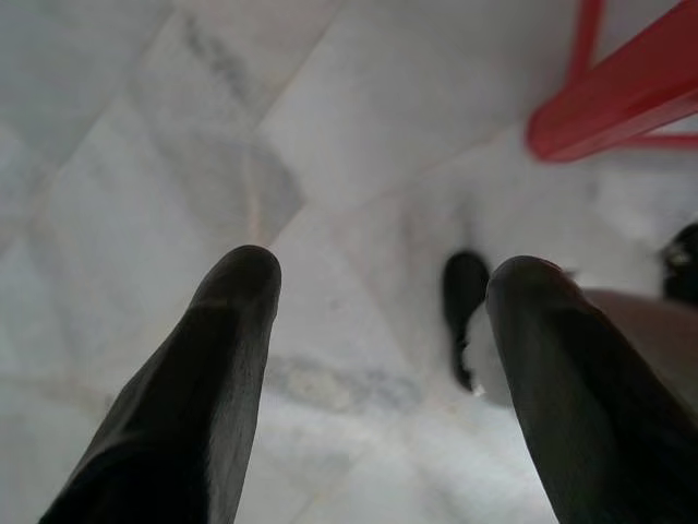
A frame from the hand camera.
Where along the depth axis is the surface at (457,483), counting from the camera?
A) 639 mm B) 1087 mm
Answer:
A)
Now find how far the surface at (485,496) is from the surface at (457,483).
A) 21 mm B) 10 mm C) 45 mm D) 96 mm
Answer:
C)
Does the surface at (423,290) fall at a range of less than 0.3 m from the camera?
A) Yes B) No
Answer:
B)
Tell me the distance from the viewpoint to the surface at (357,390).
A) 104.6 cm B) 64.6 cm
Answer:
B)
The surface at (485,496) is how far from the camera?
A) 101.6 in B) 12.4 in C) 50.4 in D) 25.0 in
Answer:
D)
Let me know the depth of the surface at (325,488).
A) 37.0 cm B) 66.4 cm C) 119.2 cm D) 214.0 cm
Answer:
B)
